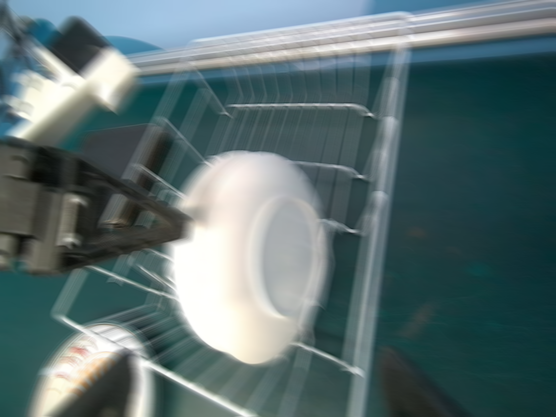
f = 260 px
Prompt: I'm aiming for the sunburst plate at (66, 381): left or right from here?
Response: Left.

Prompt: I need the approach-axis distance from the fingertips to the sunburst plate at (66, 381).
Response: Around 17.5 cm.

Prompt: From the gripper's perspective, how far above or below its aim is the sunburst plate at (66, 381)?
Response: Down 28.9 cm.

